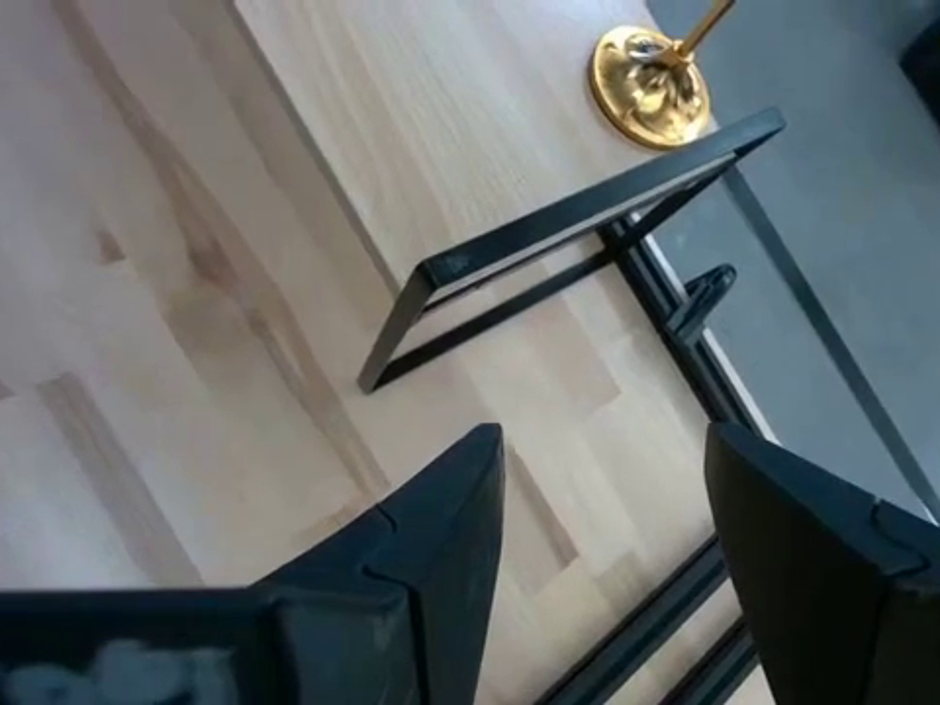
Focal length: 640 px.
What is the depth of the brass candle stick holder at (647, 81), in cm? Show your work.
Physical span ≈ 5.6 cm
Opposite edges: (595, 54), (702, 76)
Apparent span = sqrt((702 - 595)^2 + (76 - 54)^2) = 109 px
Distance = focal length * physical span / apparent span = 640 * 5.6 / 109 = 32.9 cm
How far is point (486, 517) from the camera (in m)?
0.086
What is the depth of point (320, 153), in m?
0.239
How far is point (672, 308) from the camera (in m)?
0.452
